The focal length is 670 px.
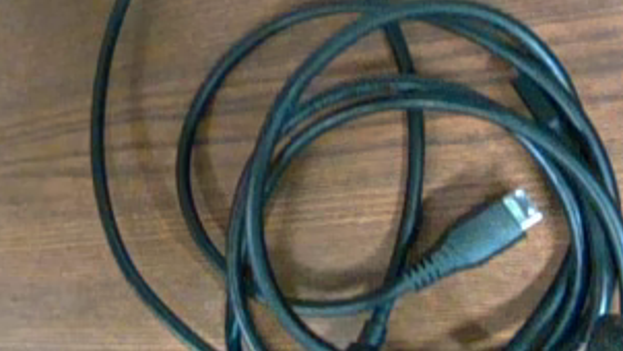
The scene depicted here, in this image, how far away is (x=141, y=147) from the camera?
0.912 feet

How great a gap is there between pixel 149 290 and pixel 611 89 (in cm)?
17.7

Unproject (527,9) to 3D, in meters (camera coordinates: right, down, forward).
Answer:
(0.073, -0.056, 0.225)

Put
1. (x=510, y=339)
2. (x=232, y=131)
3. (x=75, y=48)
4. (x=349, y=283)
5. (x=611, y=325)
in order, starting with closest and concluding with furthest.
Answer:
(x=611, y=325)
(x=510, y=339)
(x=349, y=283)
(x=232, y=131)
(x=75, y=48)

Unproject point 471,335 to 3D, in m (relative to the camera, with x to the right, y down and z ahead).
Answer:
(0.051, 0.051, 0.223)

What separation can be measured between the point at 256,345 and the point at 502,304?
0.275ft

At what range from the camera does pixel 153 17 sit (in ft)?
0.93

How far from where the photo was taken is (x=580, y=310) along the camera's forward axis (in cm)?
20.3

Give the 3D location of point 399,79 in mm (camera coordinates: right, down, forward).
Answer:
(29, -33, 225)

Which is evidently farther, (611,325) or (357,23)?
(357,23)

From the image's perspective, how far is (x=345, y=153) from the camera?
0.802ft

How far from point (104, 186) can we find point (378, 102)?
0.12 metres

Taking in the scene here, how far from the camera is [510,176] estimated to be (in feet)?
0.73

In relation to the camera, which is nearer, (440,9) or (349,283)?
(440,9)

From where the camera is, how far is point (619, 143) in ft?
0.69

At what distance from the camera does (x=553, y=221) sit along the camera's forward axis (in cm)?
21.7

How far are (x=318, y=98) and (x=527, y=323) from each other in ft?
0.32

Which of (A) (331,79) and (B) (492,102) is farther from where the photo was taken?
(A) (331,79)

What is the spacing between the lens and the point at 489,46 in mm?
214

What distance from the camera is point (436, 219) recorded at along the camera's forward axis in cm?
23.0

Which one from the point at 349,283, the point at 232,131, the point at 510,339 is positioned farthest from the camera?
the point at 232,131

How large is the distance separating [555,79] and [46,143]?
21.6 cm

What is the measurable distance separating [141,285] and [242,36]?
0.10 meters
